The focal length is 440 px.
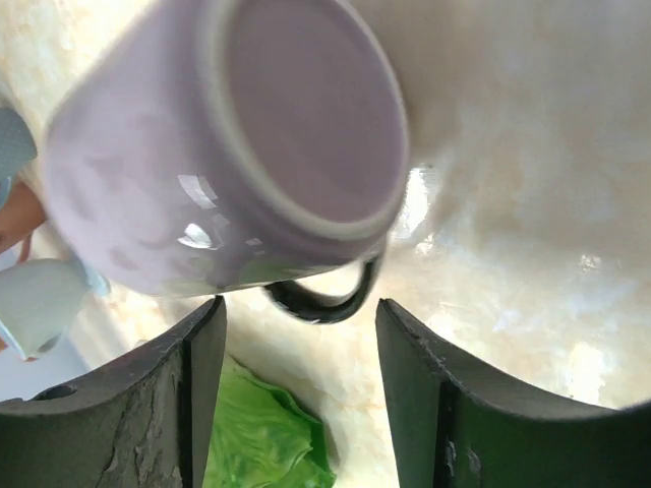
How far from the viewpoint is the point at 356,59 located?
11.9 cm

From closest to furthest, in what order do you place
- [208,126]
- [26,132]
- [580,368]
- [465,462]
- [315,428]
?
[465,462] → [208,126] → [580,368] → [315,428] → [26,132]

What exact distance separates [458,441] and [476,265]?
0.10 metres

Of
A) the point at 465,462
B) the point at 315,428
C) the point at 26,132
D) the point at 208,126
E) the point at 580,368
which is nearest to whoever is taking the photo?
the point at 465,462

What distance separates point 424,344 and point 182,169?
6.7 cm

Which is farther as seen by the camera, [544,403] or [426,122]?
[426,122]

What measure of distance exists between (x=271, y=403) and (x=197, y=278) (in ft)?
0.66

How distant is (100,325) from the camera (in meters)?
0.55

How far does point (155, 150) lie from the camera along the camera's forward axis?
3.76 inches

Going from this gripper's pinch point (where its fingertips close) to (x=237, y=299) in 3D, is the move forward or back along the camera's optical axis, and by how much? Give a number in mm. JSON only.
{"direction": "forward", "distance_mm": 134}

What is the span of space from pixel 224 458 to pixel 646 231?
235 mm

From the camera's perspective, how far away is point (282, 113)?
0.328ft

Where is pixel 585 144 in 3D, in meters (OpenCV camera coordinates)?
(0.069, -0.026, 0.118)

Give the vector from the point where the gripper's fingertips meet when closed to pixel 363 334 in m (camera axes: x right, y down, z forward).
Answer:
(0.027, 0.024, 0.071)

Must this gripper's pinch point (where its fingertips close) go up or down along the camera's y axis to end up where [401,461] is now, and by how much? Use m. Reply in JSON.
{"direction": "down", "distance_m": 0.035}

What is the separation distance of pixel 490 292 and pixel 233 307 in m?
0.18

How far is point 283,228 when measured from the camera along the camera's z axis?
99 millimetres

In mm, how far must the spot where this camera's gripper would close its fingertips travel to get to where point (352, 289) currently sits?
57

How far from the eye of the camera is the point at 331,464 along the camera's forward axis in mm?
323

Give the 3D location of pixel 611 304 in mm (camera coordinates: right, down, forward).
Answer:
(88, 19, 136)

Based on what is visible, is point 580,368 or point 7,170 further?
point 7,170

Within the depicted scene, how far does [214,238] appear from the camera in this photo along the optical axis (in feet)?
0.33

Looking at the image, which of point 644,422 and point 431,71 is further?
point 431,71

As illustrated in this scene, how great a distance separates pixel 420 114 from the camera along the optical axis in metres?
0.14

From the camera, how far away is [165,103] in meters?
0.09

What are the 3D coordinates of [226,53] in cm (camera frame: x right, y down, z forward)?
(-2.1, -4.0, 9.2)

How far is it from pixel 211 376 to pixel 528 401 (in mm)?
85
